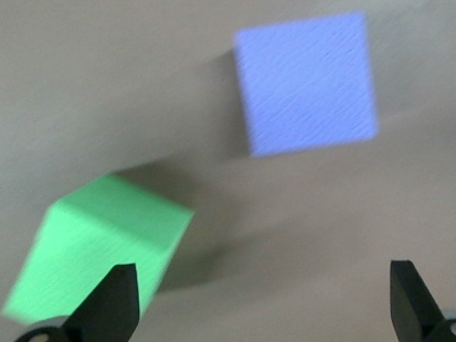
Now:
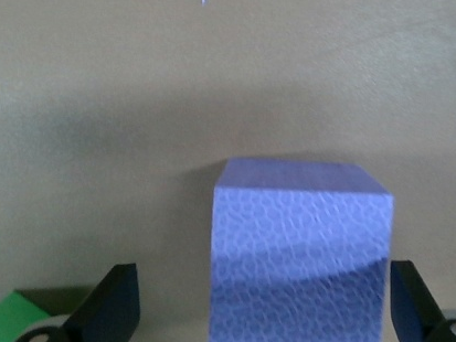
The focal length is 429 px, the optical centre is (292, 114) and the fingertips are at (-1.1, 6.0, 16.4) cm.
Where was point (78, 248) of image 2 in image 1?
[147, 135]
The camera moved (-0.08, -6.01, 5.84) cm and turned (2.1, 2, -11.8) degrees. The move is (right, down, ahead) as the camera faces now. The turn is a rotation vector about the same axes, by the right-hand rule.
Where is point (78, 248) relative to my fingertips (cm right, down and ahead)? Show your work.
In image 1: (147, 135)
Lens distortion: small
With the camera's turn undone = (147, 135) rotated by (-2.1, -2, 11.8) degrees = (127, 119)
Shift in y = 119 − 248 = -129 px
Pixels from centre = 119 − 114 = 5 px
Depth = (focal length × move down − pixels from centre × move ahead) ÷ shift = (429 × (-6.01) − 5 × 5.84) ÷ (-129) = (-2578.29 − 29.2) ÷ (-129) = -2607.49 ÷ (-129) = 20.2 cm
Right of the camera ≈ -10.2 cm
Down from the camera ≈ 6.4 cm
From the fingertips = (right, down, depth) − fingertips = (-10.2, 6.4, 20.2) − (-1.1, 6.0, 16.4) = (-9.1, 0.4, 3.8) cm
Is that point where the fingertips would close? no
